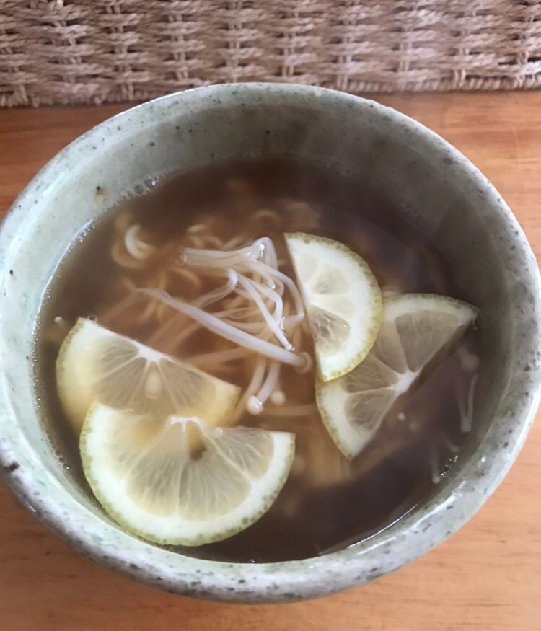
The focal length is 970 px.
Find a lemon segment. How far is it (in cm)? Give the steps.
Position in the image: (182, 474)
Opposite edges: (83, 463), (282, 486)
Size in the image = sqrt((282 - 83)^2 + (486 - 463)^2) = 200 px
Actual size: about 5.2 cm
Distance from the camera = focal length * actual size / size in the image = 970 * 5.2 / 200 = 25.2 cm
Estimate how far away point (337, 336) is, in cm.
27.8
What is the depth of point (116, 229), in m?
0.296
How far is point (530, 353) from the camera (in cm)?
23.9
